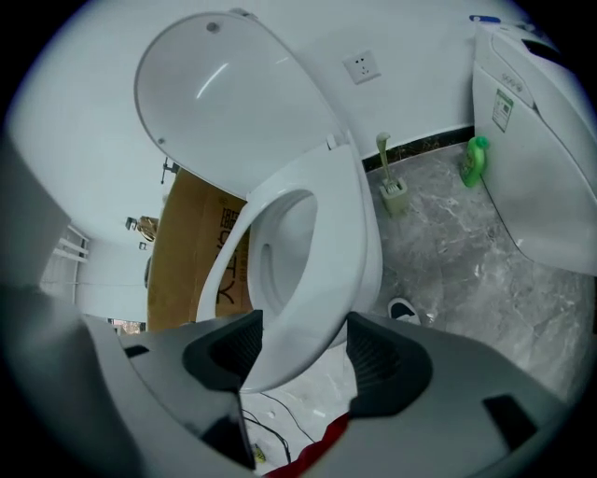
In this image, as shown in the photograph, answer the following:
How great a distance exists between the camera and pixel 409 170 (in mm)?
509

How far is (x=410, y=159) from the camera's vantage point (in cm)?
51.2

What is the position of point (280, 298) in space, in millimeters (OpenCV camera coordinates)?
(-58, 161, 382)

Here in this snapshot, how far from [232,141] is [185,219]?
28.2 centimetres

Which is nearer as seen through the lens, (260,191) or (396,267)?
(260,191)

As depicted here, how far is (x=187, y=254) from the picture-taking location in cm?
35.5

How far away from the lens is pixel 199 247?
38.6 centimetres

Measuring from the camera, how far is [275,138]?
250 millimetres

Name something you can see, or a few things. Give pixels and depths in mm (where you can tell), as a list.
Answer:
- toilet brush (391, 191): 454 mm
- raised lid (224, 102)
- seat (326, 244)

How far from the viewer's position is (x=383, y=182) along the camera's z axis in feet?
1.648

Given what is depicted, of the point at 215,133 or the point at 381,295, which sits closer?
the point at 215,133

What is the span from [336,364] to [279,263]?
52.4 centimetres

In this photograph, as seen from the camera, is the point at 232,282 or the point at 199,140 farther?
the point at 232,282

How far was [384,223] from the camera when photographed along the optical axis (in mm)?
545

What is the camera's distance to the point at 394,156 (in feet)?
1.724

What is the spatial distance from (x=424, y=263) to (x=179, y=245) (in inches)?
32.30

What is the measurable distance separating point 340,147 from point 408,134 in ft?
1.562

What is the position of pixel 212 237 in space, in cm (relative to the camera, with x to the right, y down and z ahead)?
(-29.5, -1.2, 42.6)
